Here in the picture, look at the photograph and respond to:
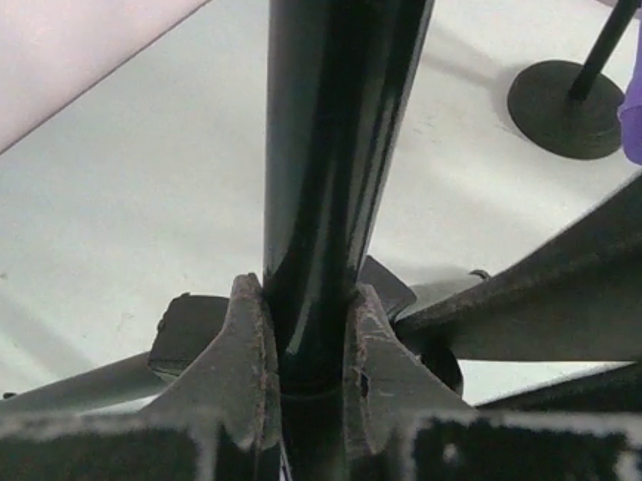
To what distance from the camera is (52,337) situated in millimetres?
417

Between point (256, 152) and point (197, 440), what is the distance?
0.489 metres

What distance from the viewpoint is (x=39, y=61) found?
479 millimetres

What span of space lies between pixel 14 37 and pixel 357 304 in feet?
1.406

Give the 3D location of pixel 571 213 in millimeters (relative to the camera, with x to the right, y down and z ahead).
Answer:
(204, -22, 512)

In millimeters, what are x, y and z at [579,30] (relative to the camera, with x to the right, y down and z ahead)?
(268, -218, 644)

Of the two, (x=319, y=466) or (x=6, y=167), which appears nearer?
(x=319, y=466)

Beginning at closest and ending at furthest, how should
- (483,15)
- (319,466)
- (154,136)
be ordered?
(319,466) → (154,136) → (483,15)

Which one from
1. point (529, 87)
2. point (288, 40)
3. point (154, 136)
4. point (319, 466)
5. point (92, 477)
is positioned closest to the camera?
point (92, 477)

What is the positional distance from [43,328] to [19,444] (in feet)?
1.386

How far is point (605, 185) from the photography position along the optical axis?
53.3 cm

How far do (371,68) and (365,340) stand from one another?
49mm

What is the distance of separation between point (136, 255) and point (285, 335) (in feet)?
1.193

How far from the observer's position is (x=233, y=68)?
22.22 inches

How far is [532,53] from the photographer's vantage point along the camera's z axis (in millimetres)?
616

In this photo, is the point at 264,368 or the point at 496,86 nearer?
the point at 264,368

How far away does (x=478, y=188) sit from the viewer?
517 millimetres

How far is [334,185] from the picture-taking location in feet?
0.285

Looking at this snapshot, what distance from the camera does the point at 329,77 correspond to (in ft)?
0.236

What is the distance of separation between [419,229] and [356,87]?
1.389ft

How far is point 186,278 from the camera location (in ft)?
1.476

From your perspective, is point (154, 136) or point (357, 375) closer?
point (357, 375)

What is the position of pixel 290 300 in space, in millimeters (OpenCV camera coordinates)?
(-5, 10, 111)
